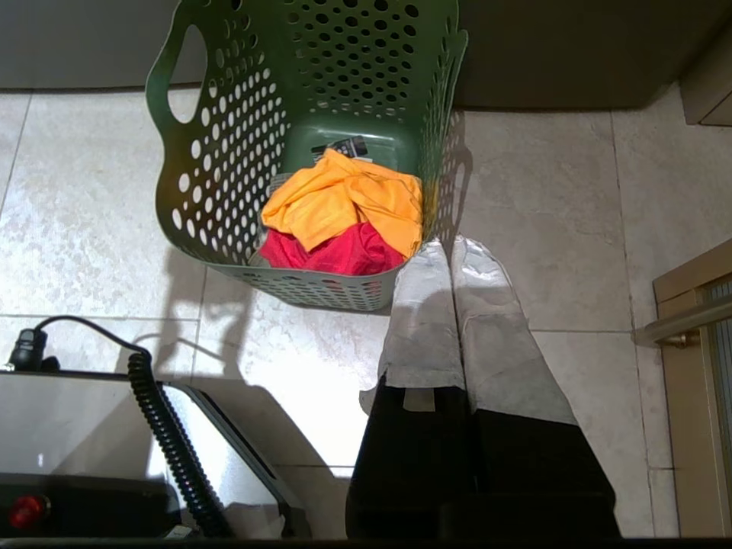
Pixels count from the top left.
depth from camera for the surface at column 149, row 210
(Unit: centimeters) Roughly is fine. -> 84
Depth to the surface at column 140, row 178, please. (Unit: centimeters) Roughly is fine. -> 86
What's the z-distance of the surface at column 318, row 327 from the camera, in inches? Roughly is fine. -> 30
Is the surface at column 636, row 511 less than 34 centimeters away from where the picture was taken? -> No
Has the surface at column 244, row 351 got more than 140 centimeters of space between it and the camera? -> No
